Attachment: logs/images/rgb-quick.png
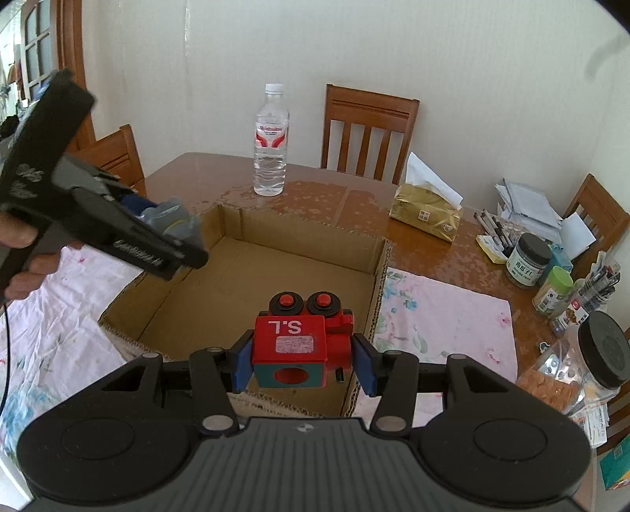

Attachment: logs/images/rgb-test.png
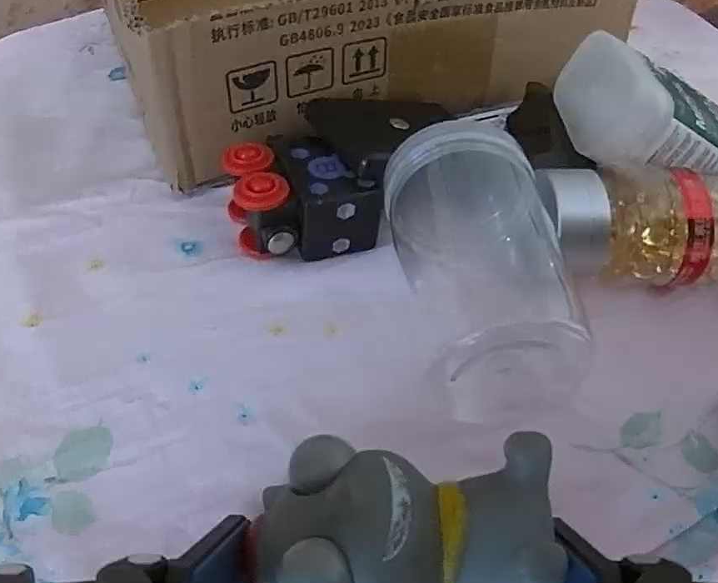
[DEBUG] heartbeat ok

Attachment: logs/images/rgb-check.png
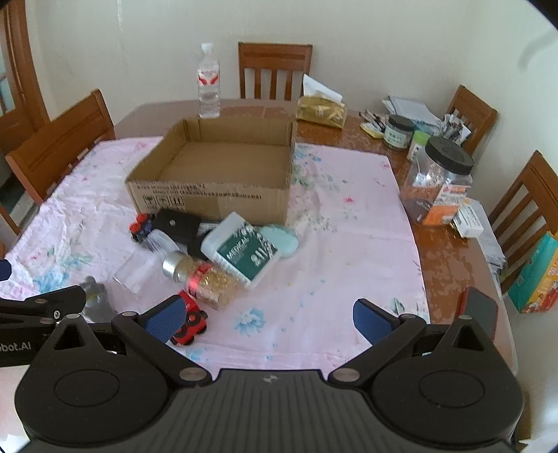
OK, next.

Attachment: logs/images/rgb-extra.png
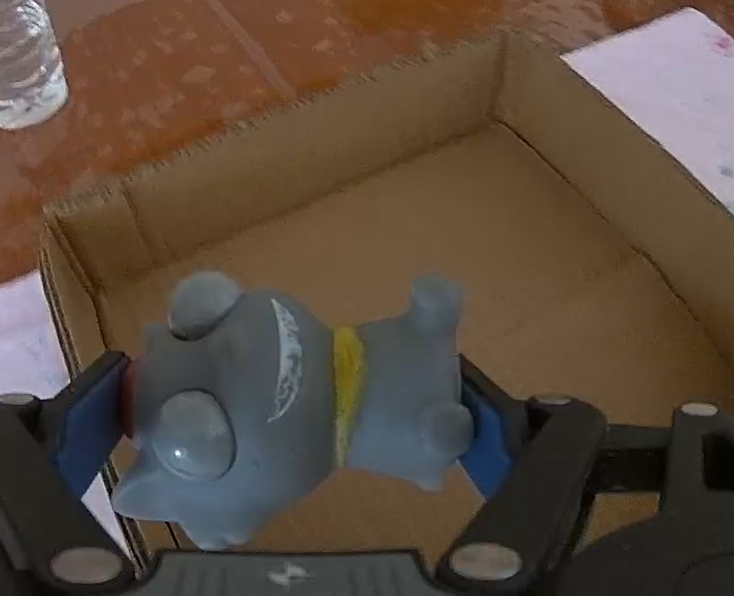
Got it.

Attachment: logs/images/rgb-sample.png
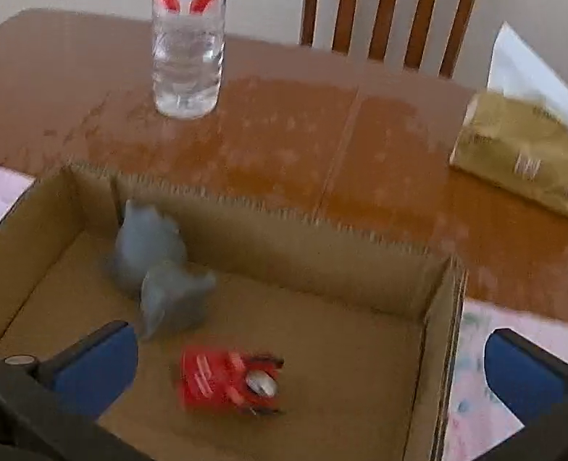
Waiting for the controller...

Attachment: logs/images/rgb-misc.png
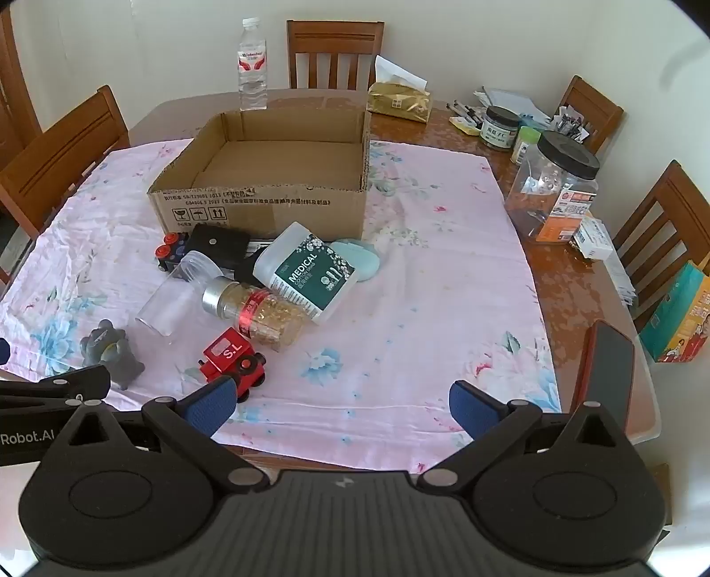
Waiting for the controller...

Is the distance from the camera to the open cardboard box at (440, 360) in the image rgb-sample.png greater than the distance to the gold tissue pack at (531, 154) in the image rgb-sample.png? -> No
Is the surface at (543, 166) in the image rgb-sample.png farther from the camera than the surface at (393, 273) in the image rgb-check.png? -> Yes
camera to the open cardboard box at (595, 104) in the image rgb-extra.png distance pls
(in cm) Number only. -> 29
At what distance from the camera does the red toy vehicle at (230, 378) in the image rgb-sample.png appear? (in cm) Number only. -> 24
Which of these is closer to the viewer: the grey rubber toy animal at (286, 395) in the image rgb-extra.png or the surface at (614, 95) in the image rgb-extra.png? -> grey rubber toy animal at (286, 395) in the image rgb-extra.png
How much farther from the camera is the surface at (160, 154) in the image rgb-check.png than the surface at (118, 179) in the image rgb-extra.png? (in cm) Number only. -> 17
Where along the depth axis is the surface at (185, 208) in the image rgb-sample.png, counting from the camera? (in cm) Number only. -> 31
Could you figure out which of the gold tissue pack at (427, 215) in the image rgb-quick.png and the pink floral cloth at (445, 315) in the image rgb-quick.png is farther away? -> gold tissue pack
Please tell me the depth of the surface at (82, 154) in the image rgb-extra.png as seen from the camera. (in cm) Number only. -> 37
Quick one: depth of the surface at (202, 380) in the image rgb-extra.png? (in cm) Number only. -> 12
